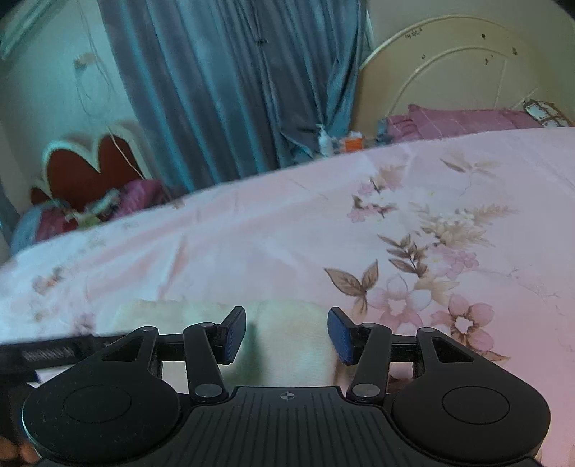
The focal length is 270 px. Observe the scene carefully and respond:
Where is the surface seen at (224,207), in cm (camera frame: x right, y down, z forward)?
(-8.6, -5.5, 35.1)

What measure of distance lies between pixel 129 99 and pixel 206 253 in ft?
4.71

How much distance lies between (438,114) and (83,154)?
220.2 centimetres

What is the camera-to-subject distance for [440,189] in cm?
27.2

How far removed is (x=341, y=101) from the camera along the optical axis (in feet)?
3.87

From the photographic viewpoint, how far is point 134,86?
3.594 feet

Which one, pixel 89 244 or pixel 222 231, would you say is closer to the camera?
pixel 222 231

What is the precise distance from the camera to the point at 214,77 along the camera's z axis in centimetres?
111.2

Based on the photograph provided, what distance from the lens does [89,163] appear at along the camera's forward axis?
4.563ft

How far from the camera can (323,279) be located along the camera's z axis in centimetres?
23.1

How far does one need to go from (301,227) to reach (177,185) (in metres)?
1.44

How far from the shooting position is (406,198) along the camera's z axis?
27.7 cm

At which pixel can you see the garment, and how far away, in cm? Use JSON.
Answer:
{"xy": [288, 345], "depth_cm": 13.5}

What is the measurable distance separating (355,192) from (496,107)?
1.62 meters

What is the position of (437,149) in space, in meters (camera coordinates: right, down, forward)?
(0.222, -0.146, 0.335)

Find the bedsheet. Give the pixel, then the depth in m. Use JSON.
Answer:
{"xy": [252, 244], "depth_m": 0.286}

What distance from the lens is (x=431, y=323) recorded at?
0.17 m

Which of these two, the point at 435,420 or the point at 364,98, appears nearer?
the point at 435,420

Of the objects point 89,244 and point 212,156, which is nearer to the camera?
point 89,244
